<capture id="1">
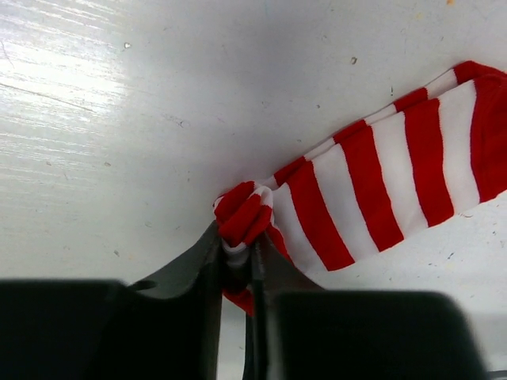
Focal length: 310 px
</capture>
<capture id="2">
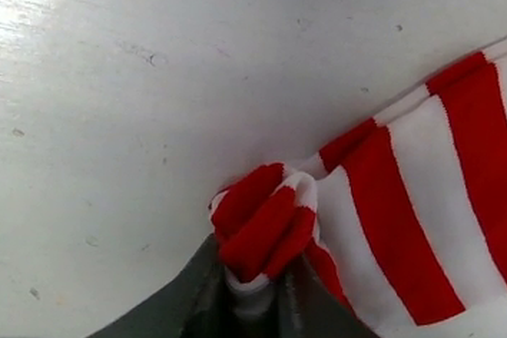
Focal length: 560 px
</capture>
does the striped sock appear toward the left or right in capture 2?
right

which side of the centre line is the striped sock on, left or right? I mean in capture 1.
right

